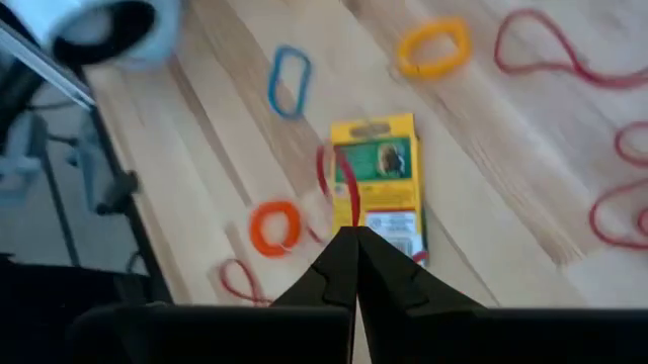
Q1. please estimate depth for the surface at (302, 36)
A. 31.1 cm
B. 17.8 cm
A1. A

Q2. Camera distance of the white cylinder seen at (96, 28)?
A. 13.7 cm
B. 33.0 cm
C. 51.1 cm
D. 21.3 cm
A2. B

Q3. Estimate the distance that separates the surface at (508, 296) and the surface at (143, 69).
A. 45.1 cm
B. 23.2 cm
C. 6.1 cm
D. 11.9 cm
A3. A

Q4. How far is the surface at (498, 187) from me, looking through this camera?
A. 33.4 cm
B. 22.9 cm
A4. B

